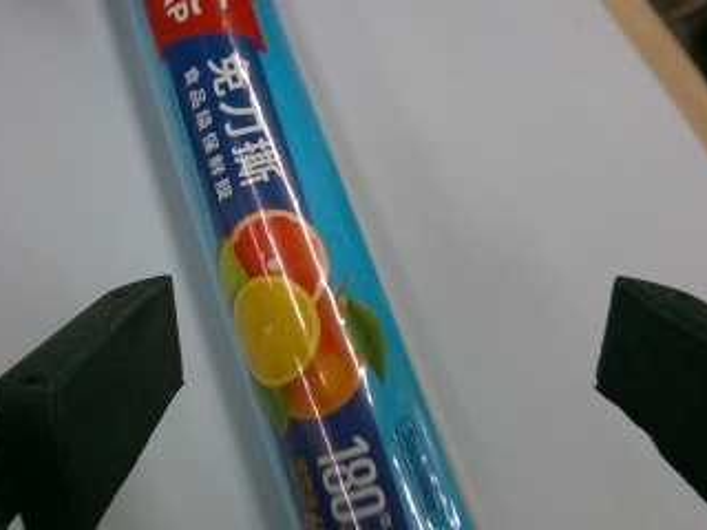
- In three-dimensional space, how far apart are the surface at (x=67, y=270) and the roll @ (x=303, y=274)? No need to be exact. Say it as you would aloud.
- Ten centimetres
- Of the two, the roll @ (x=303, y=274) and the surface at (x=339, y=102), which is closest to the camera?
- The roll @ (x=303, y=274)
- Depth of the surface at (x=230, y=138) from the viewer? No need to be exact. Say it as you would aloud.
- Fifteen centimetres
